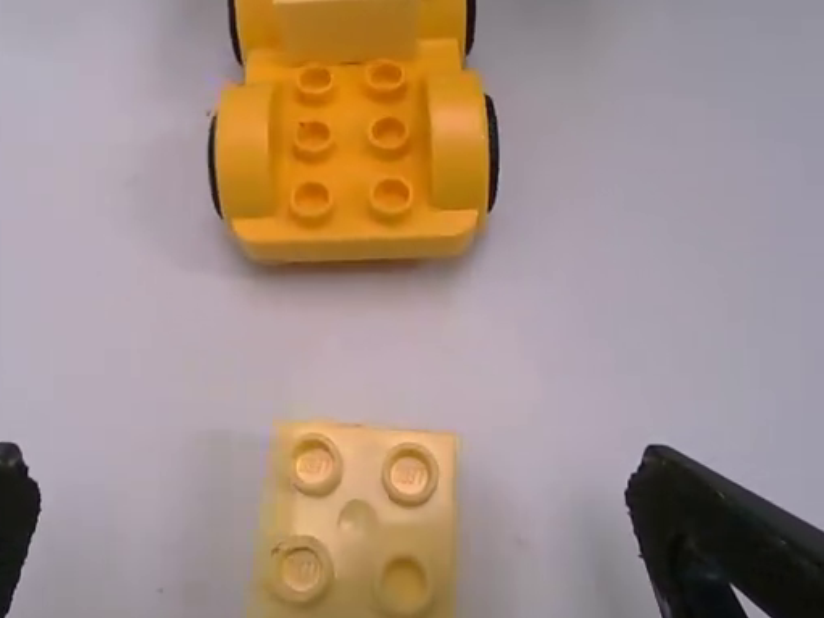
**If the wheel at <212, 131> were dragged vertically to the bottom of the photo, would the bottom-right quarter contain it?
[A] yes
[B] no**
[B]

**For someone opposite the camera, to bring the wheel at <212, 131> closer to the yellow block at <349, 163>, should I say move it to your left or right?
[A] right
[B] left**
[B]

